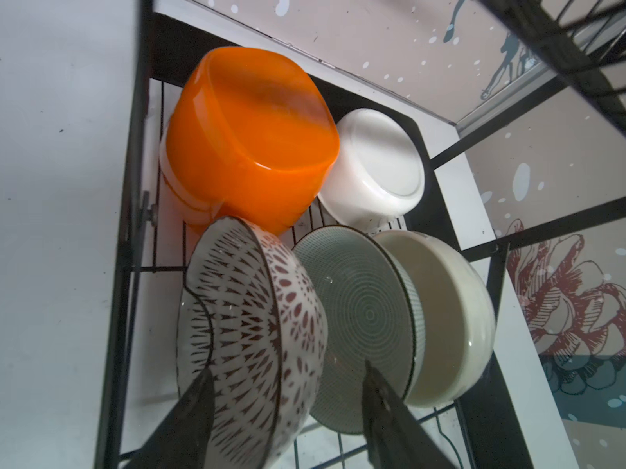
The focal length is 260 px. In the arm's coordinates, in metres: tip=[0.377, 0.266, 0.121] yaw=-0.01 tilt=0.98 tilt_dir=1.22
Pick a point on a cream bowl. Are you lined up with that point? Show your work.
Cream bowl: pixel (445, 321)
Where the gripper would land, going straight down: (288, 381)
Gap right in the image: about 0.105 m
Gap up in the image: about 0.025 m
Image right, in the arm's axes = (cos(yaw), sin(yaw)) = (cos(-0.01), sin(-0.01)) = (1.000, -0.010)
Image up, in the arm's axes = (-sin(yaw), cos(yaw)) = (0.010, 1.000)
Move = gap right * image right + gap up * image up = 0.105 * (1.000, -0.010) + 0.025 * (0.010, 1.000) = (0.105, 0.024) m
New position = tip + move = (0.377, 0.266) + (0.105, 0.024) = (0.482, 0.290) m
Length of the move = sqrt(0.105^2 + 0.024^2) = 0.108 m
Lined up (within 0.02 m)? 0.108 >= 0.02, so no
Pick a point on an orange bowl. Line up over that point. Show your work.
Orange bowl: pixel (254, 134)
Where the gripper would land, going straight down: (288, 381)
Gap right in the image: about -0.015 m
Gap up in the image: about 0.109 m
Image right, in the arm's axes = (cos(yaw), sin(yaw)) = (cos(-0.01), sin(-0.01)) = (1.000, -0.010)
Image up, in the arm's axes = (-sin(yaw), cos(yaw)) = (0.010, 1.000)
Move = gap right * image right + gap up * image up = -0.015 * (1.000, -0.010) + 0.109 * (0.010, 1.000) = (-0.014, 0.109) m
New position = tip + move = (0.377, 0.266) + (-0.014, 0.109) = (0.363, 0.375) m
Length of the move = sqrt((-0.014)^2 + 0.109^2) = 0.110 m
Lined up before the move (within 0.02 m)? 0.110 >= 0.02, so no
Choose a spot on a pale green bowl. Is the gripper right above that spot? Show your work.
Pale green bowl: pixel (360, 313)
Where the gripper would land, going straight down: (288, 381)
Gap right in the image: about 0.069 m
Gap up in the image: about 0.031 m
Image right, in the arm's axes = (cos(yaw), sin(yaw)) = (cos(-0.01), sin(-0.01)) = (1.000, -0.010)
Image up, in the arm's axes = (-sin(yaw), cos(yaw)) = (0.010, 1.000)
Move = gap right * image right + gap up * image up = 0.069 * (1.000, -0.010) + 0.031 * (0.010, 1.000) = (0.069, 0.030) m
New position = tip + move = (0.377, 0.266) + (0.069, 0.030) = (0.446, 0.296) m
Length of the move = sqrt(0.069^2 + 0.030^2) = 0.075 m
Lined up (within 0.02 m)? 0.075 >= 0.02, so no
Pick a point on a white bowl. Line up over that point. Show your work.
White bowl: pixel (376, 162)
Where the gripper would land, going straight down: (288, 381)
Gap right in the image: about 0.102 m
Gap up in the image: about 0.150 m
Image right, in the arm's axes = (cos(yaw), sin(yaw)) = (cos(-0.01), sin(-0.01)) = (1.000, -0.010)
Image up, in the arm's axes = (-sin(yaw), cos(yaw)) = (0.010, 1.000)
Move = gap right * image right + gap up * image up = 0.102 * (1.000, -0.010) + 0.150 * (0.010, 1.000) = (0.103, 0.149) m
New position = tip + move = (0.377, 0.266) + (0.103, 0.149) = (0.480, 0.415) m
Length of the move = sqrt(0.103^2 + 0.149^2) = 0.181 m
Lined up before the move (within 0.02 m)? 0.181 >= 0.02, so no
